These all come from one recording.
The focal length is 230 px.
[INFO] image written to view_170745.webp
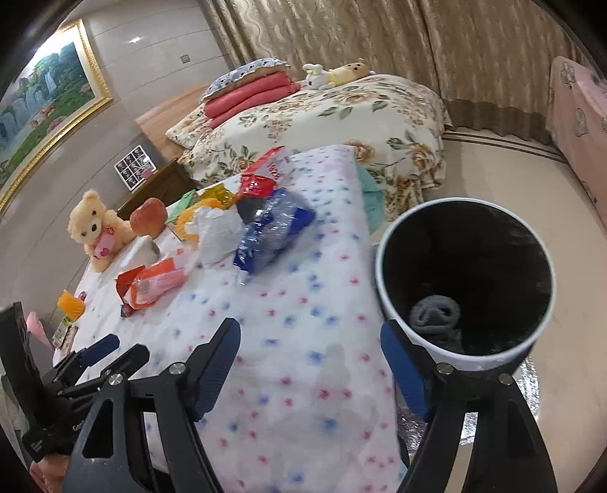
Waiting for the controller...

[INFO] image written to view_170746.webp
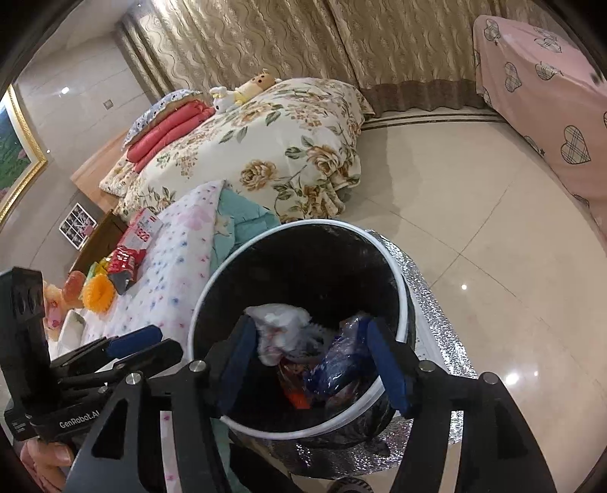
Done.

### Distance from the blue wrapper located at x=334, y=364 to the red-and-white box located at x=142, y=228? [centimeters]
37.2 cm

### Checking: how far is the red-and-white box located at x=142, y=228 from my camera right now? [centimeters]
33.1 cm

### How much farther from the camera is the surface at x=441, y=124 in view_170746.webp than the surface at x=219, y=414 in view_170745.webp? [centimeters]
100.6 cm

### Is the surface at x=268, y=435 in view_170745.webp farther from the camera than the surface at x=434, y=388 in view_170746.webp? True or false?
True

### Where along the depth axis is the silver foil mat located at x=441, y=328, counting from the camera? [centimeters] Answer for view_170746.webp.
35.3 cm

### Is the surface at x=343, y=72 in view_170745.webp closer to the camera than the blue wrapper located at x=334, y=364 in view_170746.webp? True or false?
False

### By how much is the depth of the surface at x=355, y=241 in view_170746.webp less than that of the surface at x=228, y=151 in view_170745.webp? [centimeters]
88.8 cm

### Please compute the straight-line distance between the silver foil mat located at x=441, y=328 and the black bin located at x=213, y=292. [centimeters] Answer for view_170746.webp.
36.7 cm

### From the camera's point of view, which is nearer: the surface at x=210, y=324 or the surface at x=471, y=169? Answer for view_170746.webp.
The surface at x=210, y=324

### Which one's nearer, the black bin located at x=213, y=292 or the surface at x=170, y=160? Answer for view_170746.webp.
The black bin located at x=213, y=292

